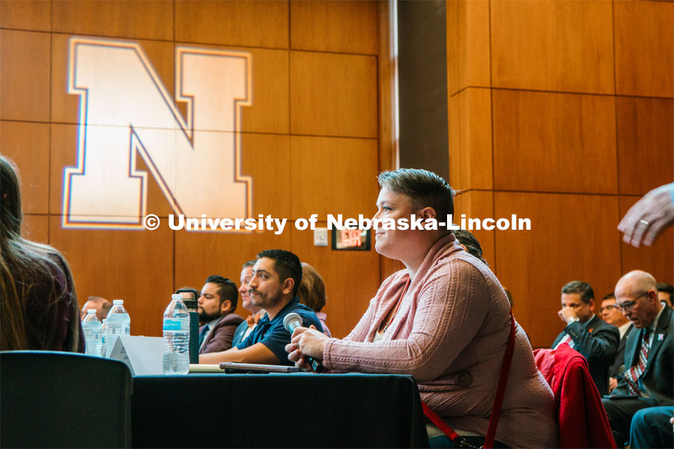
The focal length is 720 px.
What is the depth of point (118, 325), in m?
2.592
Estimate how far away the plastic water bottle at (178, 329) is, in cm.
212.5
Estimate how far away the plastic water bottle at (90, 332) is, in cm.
245.5
